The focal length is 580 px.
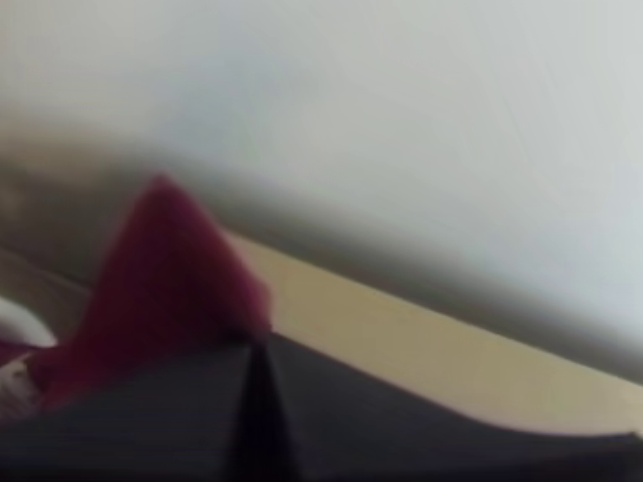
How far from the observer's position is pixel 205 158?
23.06 inches

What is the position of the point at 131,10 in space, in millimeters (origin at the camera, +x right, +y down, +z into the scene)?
(-172, -211, 481)

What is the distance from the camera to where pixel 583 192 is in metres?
0.503

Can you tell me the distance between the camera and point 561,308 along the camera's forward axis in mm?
609

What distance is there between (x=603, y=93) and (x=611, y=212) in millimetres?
130

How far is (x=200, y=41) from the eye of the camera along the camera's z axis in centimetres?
48.8

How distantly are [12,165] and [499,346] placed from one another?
626 millimetres

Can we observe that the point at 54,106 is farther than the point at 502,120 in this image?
Yes

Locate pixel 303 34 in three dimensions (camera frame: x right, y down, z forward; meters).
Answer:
(-0.013, -0.171, 0.461)

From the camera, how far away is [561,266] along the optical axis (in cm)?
56.9

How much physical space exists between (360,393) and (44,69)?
608 mm

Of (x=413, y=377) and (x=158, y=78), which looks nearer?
(x=413, y=377)

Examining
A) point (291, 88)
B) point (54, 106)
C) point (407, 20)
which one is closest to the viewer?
point (407, 20)

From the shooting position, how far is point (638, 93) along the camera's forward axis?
42.2cm

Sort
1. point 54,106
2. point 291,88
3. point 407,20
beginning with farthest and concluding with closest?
point 54,106, point 291,88, point 407,20

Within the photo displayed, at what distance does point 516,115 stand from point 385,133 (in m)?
0.119

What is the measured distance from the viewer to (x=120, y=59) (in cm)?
52.3

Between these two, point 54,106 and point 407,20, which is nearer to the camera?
point 407,20

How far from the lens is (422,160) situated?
20.63 inches

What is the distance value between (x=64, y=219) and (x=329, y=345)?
459 millimetres

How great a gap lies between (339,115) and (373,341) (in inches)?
7.92

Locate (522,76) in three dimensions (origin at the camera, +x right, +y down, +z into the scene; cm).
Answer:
(16.8, -13.1, 44.2)

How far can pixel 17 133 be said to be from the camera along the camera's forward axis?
0.639 m
